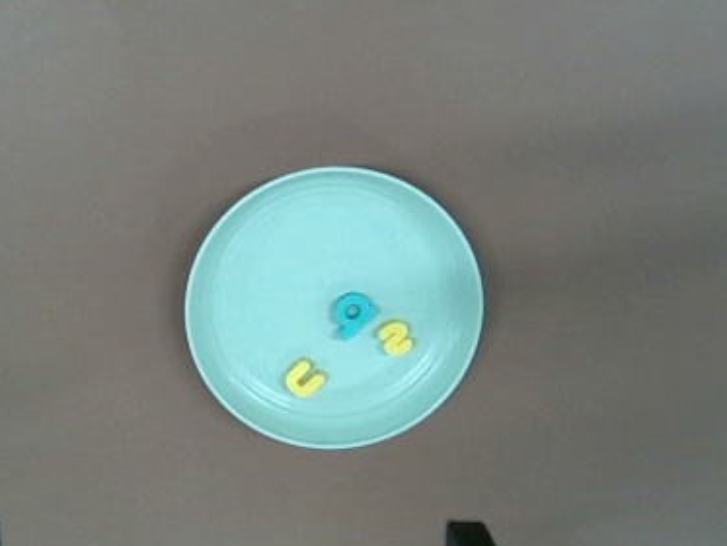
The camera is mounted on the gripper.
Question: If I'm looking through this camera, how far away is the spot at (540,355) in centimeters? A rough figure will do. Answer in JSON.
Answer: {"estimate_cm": 55}

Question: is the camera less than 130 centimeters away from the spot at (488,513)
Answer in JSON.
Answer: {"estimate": true}

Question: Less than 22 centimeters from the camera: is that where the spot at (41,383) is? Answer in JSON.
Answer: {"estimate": false}

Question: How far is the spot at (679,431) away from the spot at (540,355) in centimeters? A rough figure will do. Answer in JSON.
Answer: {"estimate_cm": 12}

